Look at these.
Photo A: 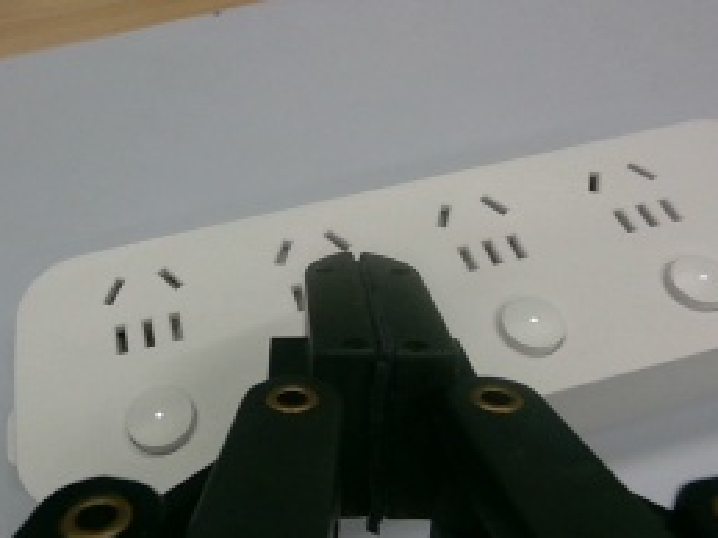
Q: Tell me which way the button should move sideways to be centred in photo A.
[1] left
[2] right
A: [2] right
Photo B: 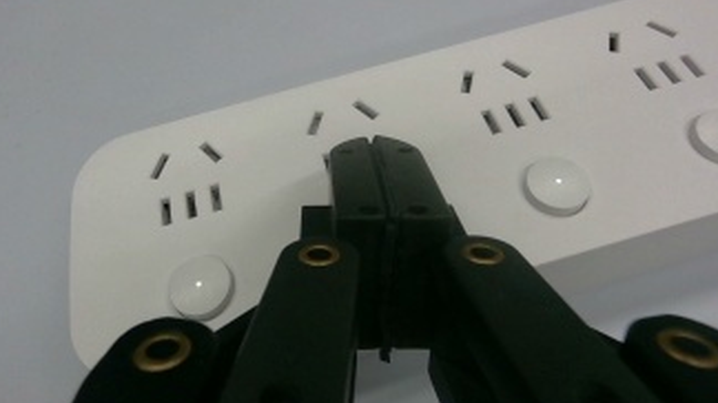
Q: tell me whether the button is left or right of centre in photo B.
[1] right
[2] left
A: [1] right
